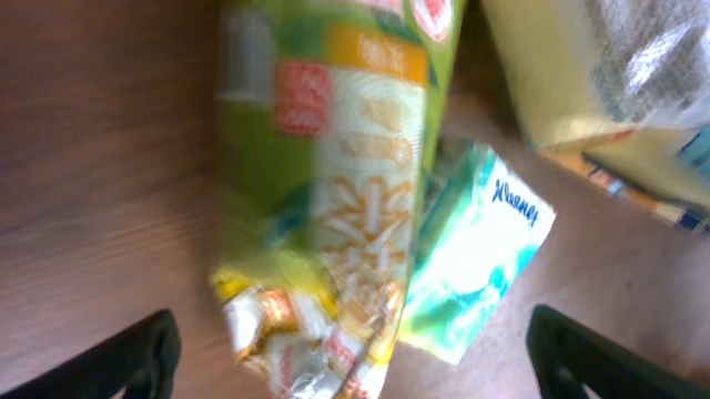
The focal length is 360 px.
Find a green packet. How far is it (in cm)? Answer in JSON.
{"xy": [484, 231], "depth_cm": 12.4}
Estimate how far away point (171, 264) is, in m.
0.12
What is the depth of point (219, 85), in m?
0.11
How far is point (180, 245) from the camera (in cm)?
12.0
